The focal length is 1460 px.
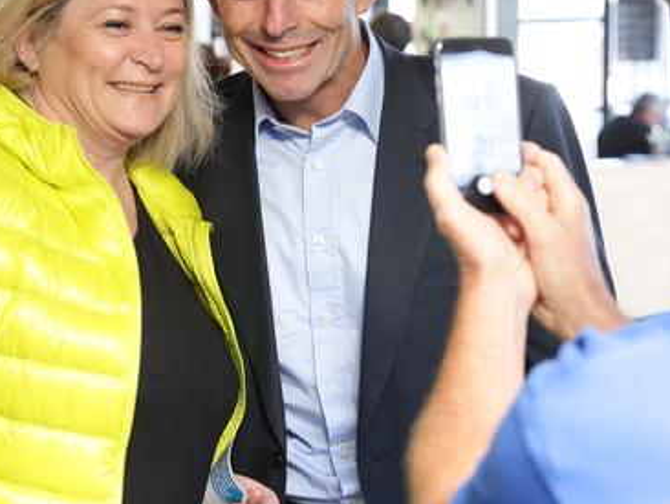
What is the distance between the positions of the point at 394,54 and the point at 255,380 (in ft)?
1.83

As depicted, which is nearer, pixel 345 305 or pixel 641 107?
pixel 345 305

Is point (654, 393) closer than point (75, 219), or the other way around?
point (654, 393)

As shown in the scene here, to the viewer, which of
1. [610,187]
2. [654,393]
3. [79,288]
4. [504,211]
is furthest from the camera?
[610,187]

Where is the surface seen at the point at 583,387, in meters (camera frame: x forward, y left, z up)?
(0.92, -0.16, -0.09)

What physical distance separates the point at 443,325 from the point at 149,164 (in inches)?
19.4

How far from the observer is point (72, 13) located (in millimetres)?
2012

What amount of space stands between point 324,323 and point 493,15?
5855 millimetres

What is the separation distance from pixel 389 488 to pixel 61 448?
44cm

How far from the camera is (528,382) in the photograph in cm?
96

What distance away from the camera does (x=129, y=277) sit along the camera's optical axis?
1.87 metres

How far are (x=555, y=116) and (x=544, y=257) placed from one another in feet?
3.07

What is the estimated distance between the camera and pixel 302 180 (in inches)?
83.3

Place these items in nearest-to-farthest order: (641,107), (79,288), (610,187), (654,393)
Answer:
(654,393)
(79,288)
(610,187)
(641,107)

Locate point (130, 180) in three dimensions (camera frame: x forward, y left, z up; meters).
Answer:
(2.13, 0.29, 0.10)

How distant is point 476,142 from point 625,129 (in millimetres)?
7729

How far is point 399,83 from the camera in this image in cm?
216

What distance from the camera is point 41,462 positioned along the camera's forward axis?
1.78 m

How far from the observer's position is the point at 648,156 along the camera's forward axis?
898 cm

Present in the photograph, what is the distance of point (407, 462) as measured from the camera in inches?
43.2

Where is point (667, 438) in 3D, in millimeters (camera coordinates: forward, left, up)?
(895, -206, -116)

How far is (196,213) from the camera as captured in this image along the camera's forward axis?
2.12 m
